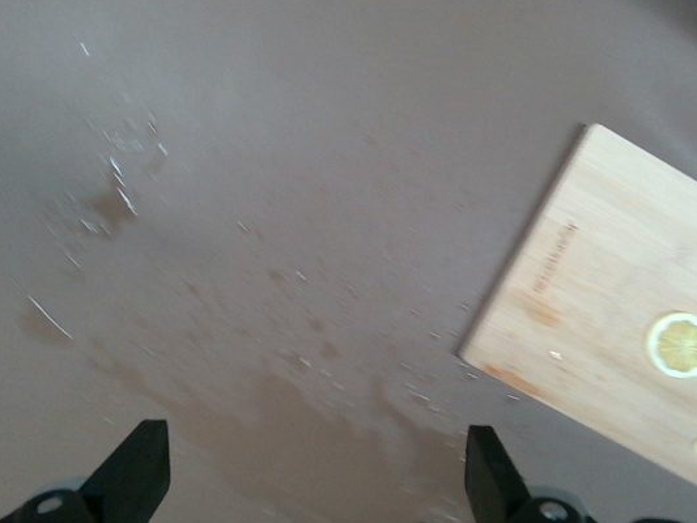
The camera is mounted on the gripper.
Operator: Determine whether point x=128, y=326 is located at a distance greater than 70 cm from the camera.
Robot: No
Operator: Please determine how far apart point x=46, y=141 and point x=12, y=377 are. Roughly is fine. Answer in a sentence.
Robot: Measured point to point, point x=46, y=141 and point x=12, y=377 are 21 cm apart.
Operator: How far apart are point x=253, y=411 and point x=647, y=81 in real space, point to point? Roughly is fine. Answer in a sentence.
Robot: The distance separating point x=253, y=411 and point x=647, y=81 is roughly 47 cm.
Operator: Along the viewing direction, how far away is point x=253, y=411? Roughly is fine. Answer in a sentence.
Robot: The camera is separated from point x=253, y=411 by 46 cm.
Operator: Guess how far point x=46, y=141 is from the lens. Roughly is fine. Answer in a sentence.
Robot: Point x=46, y=141 sits 44 cm from the camera.
